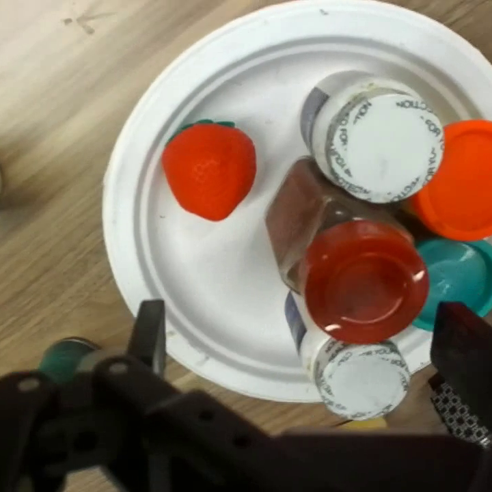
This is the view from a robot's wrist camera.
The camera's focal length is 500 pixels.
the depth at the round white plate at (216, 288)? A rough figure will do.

29 centimetres

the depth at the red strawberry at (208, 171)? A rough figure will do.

23 centimetres

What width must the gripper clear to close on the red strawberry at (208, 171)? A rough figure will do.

4 centimetres

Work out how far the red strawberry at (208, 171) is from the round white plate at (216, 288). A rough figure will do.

9 centimetres

